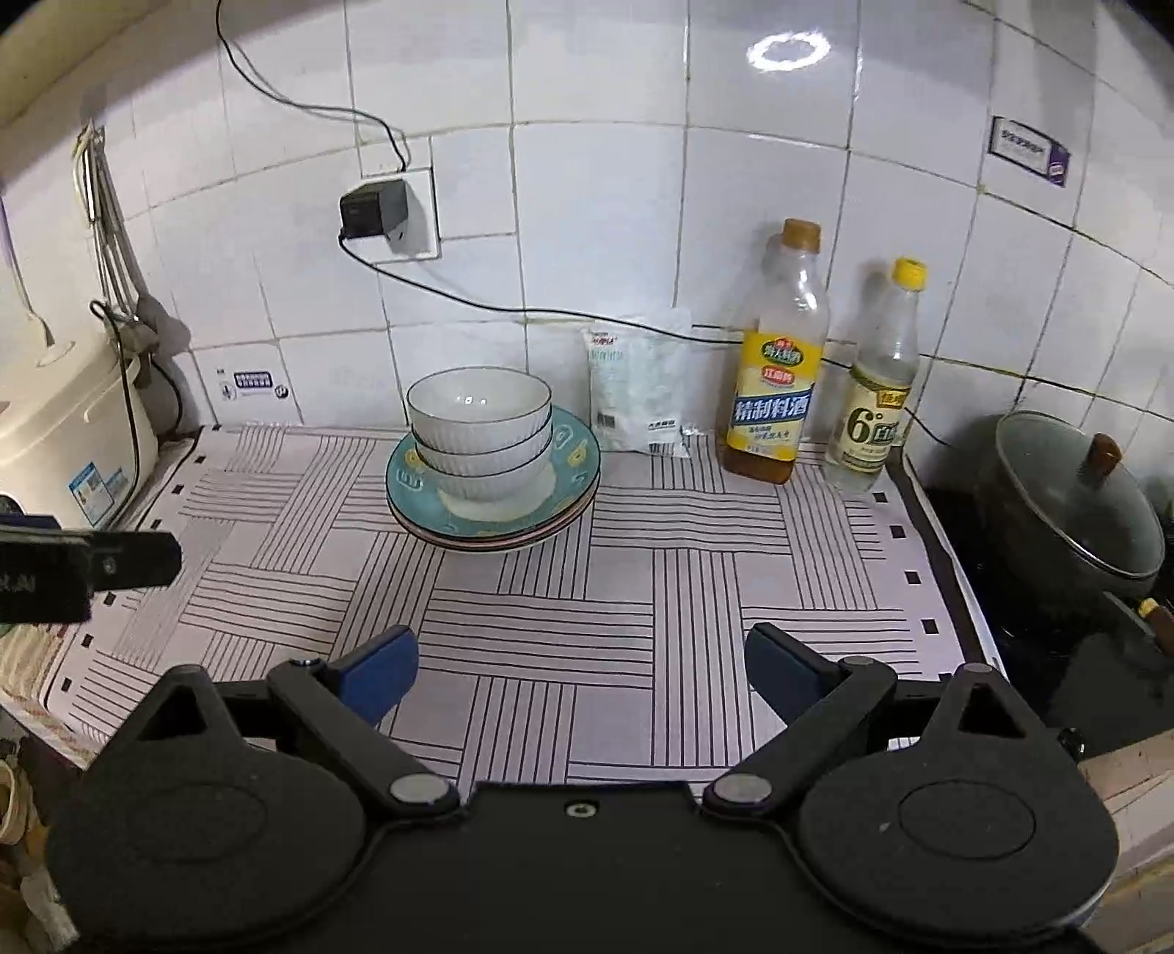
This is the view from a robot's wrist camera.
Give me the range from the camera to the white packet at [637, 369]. 50.7 cm
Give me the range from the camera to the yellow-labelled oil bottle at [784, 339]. 44.0 cm
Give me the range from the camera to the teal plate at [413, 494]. 47.3 cm
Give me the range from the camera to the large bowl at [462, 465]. 42.6 cm
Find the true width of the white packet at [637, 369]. 8.9 cm
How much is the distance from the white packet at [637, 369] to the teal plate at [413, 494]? 23.9 cm
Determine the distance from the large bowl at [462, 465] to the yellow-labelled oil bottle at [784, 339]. 29.7 cm
